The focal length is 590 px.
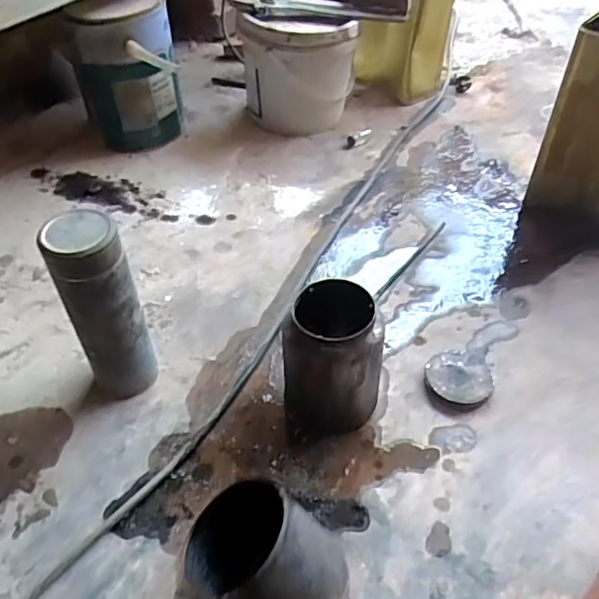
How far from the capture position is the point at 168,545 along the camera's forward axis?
538mm

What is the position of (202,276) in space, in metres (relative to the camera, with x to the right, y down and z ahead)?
(-0.130, -0.030, 0.789)

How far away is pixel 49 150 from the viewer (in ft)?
3.427

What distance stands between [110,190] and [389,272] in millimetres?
467

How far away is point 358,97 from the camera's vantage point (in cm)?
118.6

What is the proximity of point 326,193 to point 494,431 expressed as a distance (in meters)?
0.474

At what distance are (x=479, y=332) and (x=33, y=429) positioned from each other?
0.525 meters

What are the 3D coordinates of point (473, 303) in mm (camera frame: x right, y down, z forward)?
(225, 5, 757)

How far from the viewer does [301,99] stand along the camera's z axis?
1.012 metres

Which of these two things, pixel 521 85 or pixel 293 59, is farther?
pixel 521 85

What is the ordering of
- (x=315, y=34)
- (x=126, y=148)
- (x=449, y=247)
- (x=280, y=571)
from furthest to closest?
(x=126, y=148) → (x=315, y=34) → (x=449, y=247) → (x=280, y=571)

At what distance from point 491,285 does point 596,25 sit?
360 mm

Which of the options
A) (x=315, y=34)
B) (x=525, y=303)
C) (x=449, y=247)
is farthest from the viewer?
(x=315, y=34)

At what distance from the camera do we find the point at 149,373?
2.114 ft

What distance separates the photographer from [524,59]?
1.363 m

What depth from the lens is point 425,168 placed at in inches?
39.04

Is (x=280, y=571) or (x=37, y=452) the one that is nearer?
(x=280, y=571)

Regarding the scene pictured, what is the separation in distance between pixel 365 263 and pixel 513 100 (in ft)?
2.066

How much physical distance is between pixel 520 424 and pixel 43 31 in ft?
2.858

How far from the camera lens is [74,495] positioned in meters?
0.577

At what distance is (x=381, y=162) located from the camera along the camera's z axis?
0.988 m

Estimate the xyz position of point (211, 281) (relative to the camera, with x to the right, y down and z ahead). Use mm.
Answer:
(-117, -24, 783)

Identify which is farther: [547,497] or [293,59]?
[293,59]
